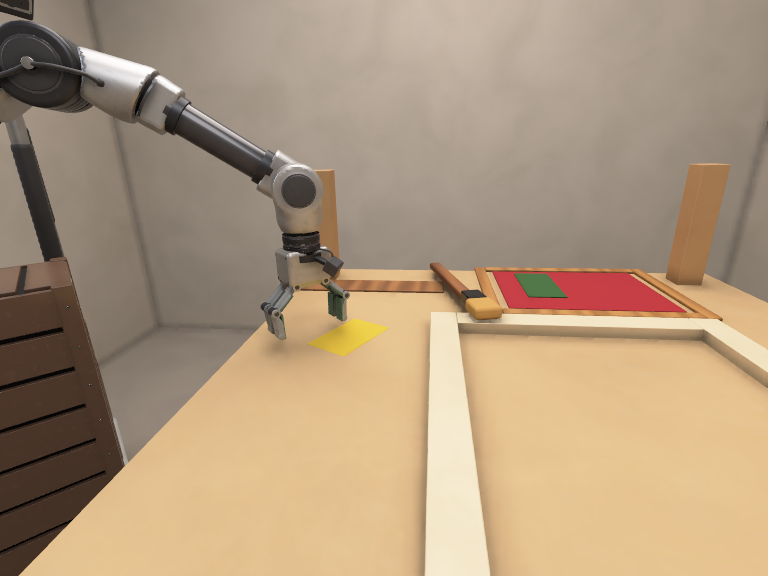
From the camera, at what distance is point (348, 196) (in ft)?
7.339

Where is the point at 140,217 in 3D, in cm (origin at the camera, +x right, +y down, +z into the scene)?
(-144.5, -41.9, 242.0)

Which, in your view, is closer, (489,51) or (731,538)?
(731,538)

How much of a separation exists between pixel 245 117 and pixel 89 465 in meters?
1.865

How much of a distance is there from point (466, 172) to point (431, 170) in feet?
0.597

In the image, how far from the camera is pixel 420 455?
0.460 meters

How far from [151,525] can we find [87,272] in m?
2.182

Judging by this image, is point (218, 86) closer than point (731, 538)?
No

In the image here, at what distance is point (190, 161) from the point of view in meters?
2.276

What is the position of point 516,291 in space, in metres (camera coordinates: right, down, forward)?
(0.310, 0.008, 0.955)

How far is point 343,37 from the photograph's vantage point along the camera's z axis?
1989mm

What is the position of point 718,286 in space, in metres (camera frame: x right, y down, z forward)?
(0.799, -0.004, 0.974)

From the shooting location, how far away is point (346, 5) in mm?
1944

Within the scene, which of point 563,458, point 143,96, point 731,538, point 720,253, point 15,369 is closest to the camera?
point 731,538

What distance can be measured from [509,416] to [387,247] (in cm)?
183.1

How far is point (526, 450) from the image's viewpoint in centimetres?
46.4

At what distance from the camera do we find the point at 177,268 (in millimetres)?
2501

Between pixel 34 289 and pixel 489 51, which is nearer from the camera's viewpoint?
pixel 34 289

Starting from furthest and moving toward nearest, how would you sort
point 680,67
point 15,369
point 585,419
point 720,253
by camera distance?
point 720,253 > point 680,67 > point 15,369 > point 585,419

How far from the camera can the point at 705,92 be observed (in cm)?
189.0

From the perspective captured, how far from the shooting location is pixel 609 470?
433 mm

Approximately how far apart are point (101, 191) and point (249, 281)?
2.925ft

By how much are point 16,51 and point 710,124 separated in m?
2.504
